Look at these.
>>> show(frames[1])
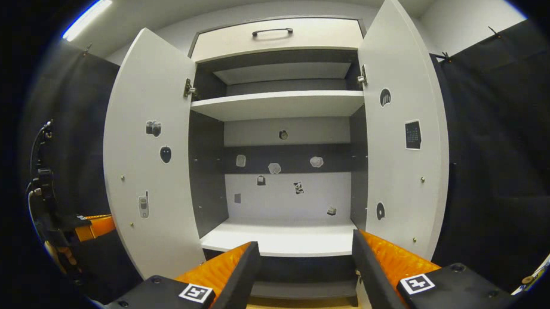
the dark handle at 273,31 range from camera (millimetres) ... 312
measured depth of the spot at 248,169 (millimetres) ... 538
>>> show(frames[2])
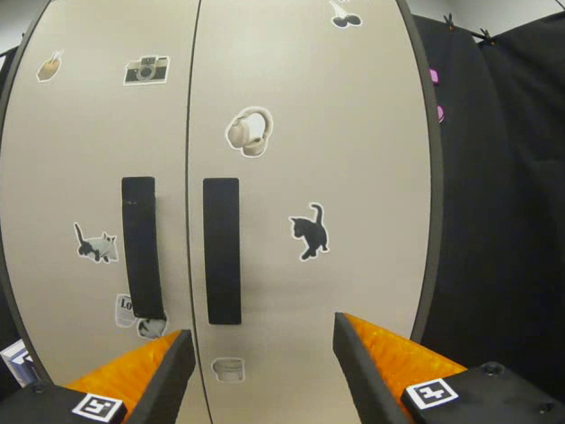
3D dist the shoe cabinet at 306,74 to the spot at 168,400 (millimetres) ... 316
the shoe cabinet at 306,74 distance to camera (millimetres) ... 265
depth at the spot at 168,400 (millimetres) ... 87
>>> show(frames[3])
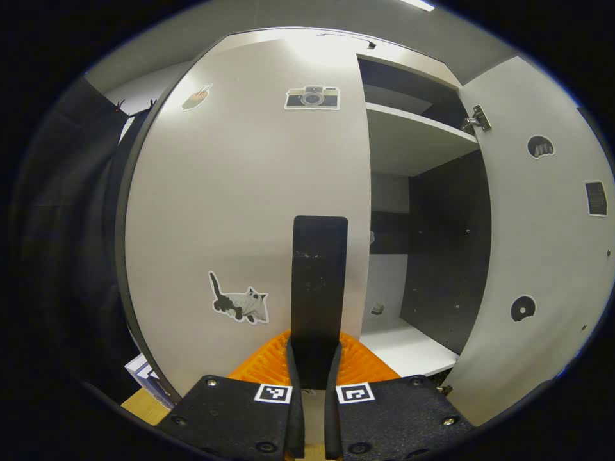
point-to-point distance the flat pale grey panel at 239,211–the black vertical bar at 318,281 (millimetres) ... 94
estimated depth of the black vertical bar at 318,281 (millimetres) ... 124
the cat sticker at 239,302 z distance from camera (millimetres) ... 163
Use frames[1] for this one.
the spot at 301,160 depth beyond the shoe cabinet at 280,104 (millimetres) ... 133
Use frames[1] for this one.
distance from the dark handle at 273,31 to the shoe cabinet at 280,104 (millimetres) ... 183
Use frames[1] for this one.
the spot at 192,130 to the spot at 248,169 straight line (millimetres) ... 212
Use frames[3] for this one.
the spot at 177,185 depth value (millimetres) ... 163
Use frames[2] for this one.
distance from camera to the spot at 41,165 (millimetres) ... 237
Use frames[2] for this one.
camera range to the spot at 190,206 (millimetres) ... 265
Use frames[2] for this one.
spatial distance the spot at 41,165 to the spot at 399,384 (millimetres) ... 377
